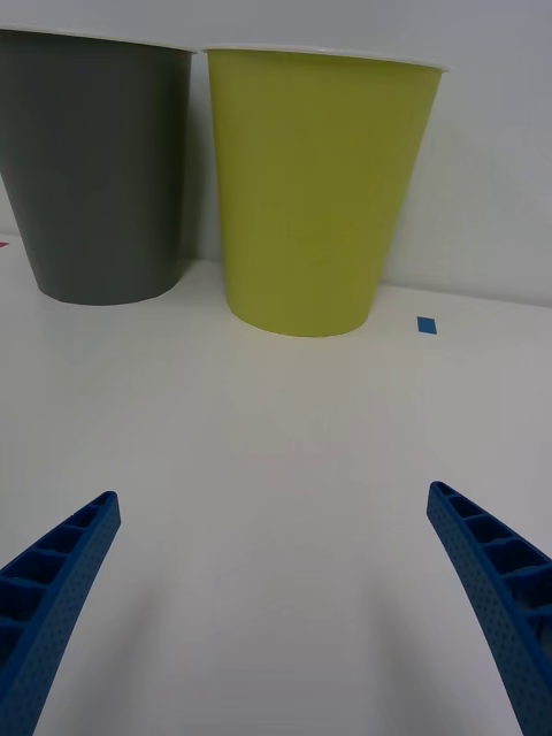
<question>Estimate depth: the light green bin at x=312, y=194. Measure in inches. Digits only.</question>
<answer>14.1</answer>
<question>How far is the gray bin at x=97, y=173 from me, looking through this camera in inches? Digits only.</question>
<answer>15.3</answer>
<question>Compute the depth of pixel x=317, y=623 in camera coordinates. Measure in inches. Digits only.</question>
<answer>8.2</answer>
<question>Does pixel x=53, y=101 lie beyond 24 inches of the camera? (yes/no)</question>
<answer>No.</answer>
<question>How much distance separates the camera from pixel x=423, y=610 in inches? Digits only.</question>
<answer>8.6</answer>
<question>Judging by depth only, is pixel x=421, y=257 nearer to the viewer than pixel x=358, y=376? (yes/no)</question>
<answer>No.</answer>
<question>Estimate the extra distance from the camera to pixel x=268, y=268 compared with pixel x=443, y=562. Measure in inches. Digits only.</question>
<answer>6.5</answer>
